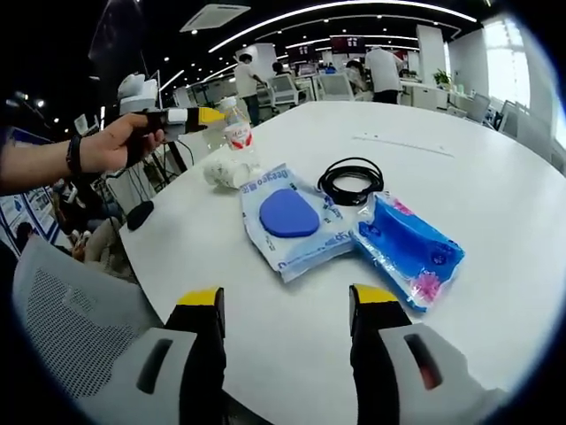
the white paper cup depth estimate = 13 inches
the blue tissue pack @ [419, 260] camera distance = 6 inches
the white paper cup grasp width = 2 inches
